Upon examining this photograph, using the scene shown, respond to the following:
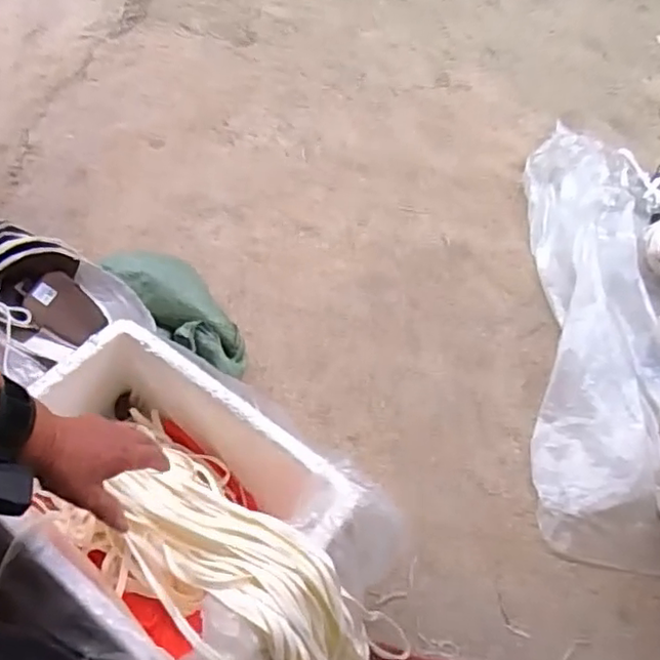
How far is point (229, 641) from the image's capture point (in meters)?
0.509

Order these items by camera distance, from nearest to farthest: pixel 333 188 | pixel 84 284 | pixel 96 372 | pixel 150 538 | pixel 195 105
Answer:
pixel 150 538, pixel 96 372, pixel 84 284, pixel 333 188, pixel 195 105

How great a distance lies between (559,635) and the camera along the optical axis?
30.30 inches

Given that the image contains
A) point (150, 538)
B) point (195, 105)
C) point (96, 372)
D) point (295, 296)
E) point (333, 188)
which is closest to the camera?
point (150, 538)

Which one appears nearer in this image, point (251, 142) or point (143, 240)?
point (143, 240)

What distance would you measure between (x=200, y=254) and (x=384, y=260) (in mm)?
323

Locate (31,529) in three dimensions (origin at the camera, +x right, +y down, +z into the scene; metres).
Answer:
(-0.274, 0.182, 0.554)

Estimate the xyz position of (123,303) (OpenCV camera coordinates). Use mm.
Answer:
(-298, -38, 872)

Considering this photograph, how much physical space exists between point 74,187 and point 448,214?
0.696 metres

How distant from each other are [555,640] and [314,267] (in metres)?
0.607

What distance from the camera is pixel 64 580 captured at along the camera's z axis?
0.532m

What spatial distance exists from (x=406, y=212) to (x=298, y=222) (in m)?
0.209

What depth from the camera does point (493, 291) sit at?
1109 millimetres

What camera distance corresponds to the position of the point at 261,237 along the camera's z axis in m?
1.110

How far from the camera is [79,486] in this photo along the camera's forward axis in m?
0.498

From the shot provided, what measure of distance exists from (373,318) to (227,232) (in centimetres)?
30.1

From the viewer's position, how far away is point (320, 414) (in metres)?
0.913

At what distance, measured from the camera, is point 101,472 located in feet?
1.668

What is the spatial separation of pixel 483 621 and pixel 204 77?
1209mm

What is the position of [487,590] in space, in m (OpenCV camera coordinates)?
(0.173, 0.296, 0.786)

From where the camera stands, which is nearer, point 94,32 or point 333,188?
point 333,188

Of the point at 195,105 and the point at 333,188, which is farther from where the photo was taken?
the point at 195,105

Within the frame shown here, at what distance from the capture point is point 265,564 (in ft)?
1.887
